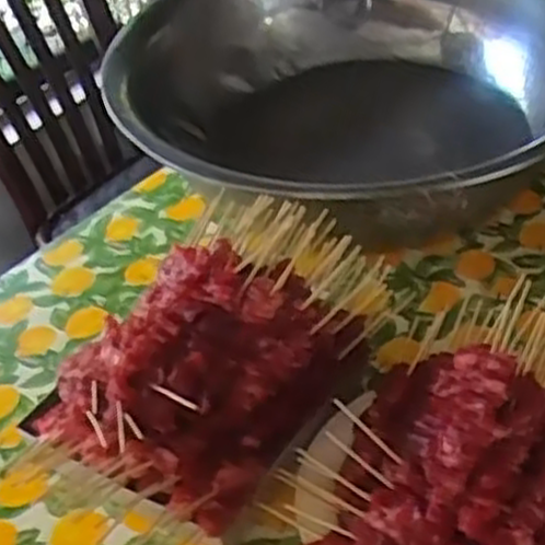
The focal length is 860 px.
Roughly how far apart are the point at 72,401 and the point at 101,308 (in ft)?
0.773

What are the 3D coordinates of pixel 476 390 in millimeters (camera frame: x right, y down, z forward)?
(162, 93, 667)

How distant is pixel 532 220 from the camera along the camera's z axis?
3.300 ft

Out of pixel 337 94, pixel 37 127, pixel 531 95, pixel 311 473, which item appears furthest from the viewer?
pixel 37 127

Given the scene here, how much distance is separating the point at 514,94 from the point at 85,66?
84.1cm

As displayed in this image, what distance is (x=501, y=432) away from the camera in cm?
64.6

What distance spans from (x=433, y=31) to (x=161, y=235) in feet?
1.541

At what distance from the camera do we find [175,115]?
44.96 inches

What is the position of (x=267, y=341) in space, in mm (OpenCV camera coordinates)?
(-4, 60, 742)

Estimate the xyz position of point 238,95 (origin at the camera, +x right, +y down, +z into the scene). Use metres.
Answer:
(-0.046, -0.246, 1.236)

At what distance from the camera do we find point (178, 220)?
3.583 feet

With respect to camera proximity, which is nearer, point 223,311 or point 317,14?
point 223,311

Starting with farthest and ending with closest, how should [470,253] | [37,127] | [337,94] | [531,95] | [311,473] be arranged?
[37,127] > [337,94] > [531,95] > [470,253] > [311,473]

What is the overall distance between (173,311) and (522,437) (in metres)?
0.308

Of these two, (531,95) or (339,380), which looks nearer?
(339,380)

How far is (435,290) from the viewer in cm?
92.8

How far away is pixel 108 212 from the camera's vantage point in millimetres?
1098

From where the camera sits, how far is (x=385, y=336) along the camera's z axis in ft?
2.952

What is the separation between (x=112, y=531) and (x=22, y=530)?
8.3 cm

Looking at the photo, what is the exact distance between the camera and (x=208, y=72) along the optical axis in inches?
48.11

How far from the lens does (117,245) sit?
41.13 inches

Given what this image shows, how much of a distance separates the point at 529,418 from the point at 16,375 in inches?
20.88

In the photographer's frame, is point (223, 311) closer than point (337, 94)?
Yes
